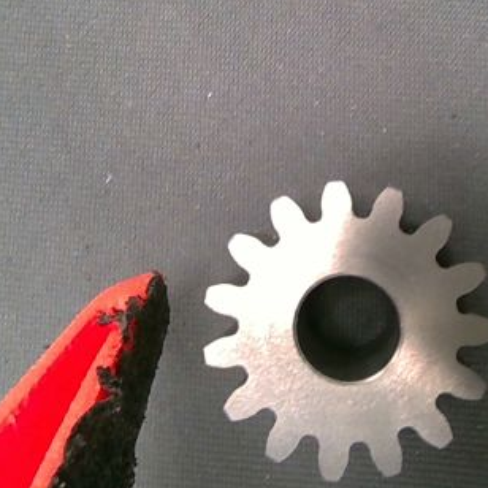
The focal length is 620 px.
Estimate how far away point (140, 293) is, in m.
0.09
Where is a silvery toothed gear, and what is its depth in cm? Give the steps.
Pixel: (341, 412)
Edge pixels: (345, 467), (353, 210)
Span in the image = √((353 - 345)² + (467 - 210)²) = 257 px
Actual span ≈ 3.6 cm
Distance from the camera = focal length · actual span / span in the image = 620 · 3.6 / 257 = 8.7 cm
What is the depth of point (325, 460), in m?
0.09
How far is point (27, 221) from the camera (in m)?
0.12
